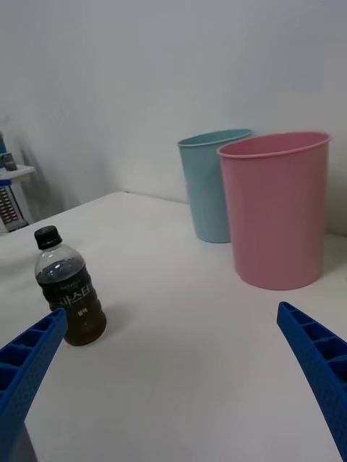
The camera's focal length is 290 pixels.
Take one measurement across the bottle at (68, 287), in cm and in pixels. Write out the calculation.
True span ≈ 18.3 cm
Edge pixels: (40, 229), (94, 340)
Span in pixels = √((94 - 40)² + (340 - 229)²) = 123 px
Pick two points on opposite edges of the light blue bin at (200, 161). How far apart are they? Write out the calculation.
True span ≈ 24.7 cm
Edge pixels: (196, 233), (215, 132)
Span in pixels = √((215 - 196)² + (233 - 132)²) = 103 px
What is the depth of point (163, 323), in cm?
44.1
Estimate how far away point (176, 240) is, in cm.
69.7
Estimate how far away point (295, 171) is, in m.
0.377
